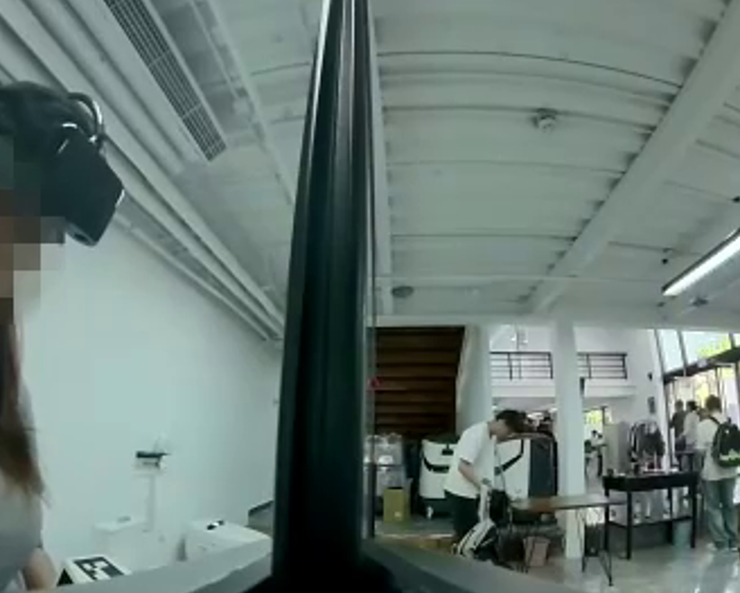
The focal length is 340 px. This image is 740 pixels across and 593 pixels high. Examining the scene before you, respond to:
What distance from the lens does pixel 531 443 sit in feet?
10.59

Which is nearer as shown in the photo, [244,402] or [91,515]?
[91,515]

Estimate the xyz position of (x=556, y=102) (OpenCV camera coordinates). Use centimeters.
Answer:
(91.4, -99.2, 156.4)

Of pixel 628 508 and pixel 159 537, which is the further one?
pixel 628 508

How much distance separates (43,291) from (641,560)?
4921 mm

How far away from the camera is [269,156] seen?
1935mm

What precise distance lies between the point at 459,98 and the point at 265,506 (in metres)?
4.35

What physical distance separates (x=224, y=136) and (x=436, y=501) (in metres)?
3.87

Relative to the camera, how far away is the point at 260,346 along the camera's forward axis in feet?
13.03

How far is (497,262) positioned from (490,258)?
0.358ft

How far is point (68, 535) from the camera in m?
1.10

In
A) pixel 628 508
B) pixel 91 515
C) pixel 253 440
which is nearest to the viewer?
pixel 91 515

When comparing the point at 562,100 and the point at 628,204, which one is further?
the point at 628,204

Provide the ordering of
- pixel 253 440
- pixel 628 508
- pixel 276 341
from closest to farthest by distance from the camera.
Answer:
pixel 628 508, pixel 253 440, pixel 276 341

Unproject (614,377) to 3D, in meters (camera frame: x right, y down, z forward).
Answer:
(3.456, 0.983, 4.193)

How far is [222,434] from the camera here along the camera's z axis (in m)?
2.85

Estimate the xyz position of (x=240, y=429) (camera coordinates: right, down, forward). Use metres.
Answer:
(-1.365, 1.360, 3.221)

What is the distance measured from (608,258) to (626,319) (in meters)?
1.16

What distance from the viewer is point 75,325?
4.957ft

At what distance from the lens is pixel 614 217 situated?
6.864ft

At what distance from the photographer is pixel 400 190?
7.283 ft

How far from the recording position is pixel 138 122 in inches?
55.87

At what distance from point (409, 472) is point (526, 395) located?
175.6 cm
